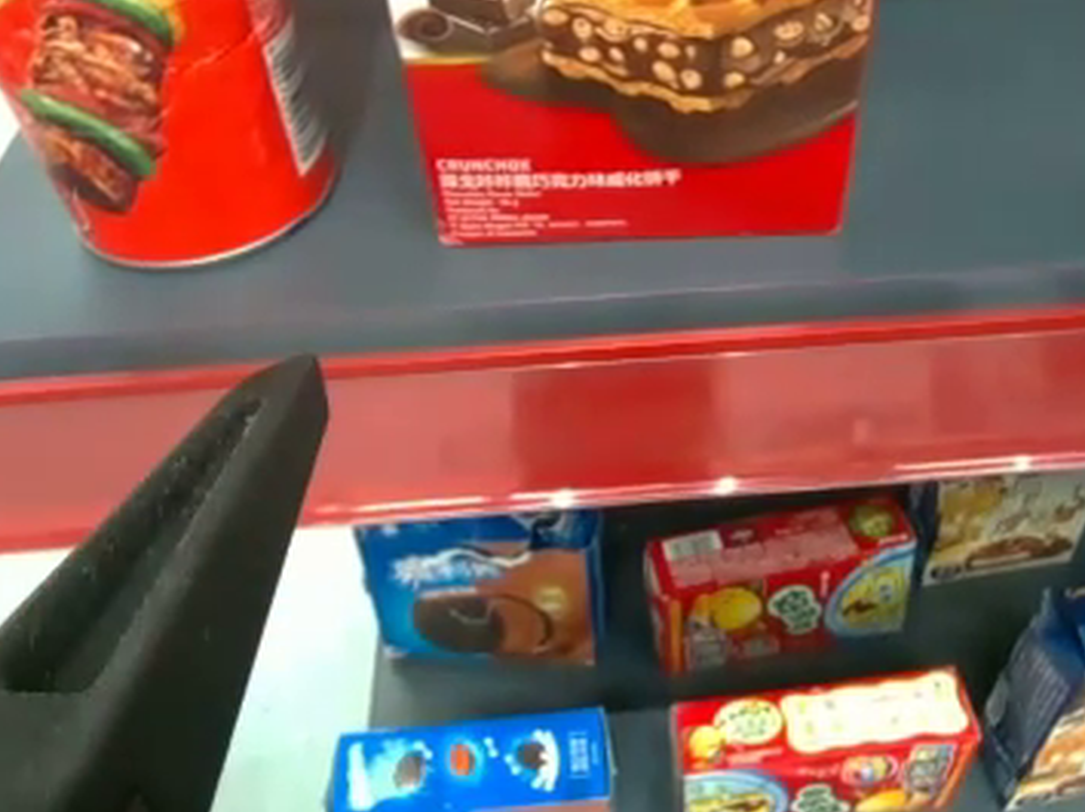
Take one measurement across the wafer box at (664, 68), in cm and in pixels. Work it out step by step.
Real size ≈ 9.7 cm
Opposite edges: (406, 68), (862, 68)
Apparent size = 862 − 406 = 456 px
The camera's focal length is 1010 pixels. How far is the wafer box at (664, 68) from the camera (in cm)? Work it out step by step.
Depth = focal length × real size ÷ apparent size = 1010 × 9.7 ÷ 456 = 21.5 cm
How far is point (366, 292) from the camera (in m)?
0.240
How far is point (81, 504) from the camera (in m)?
0.241
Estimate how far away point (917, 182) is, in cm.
25.7
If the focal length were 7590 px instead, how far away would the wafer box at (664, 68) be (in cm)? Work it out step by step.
Depth = focal length × real size ÷ apparent size = 7590 × 9.7 ÷ 456 = 161.5 cm
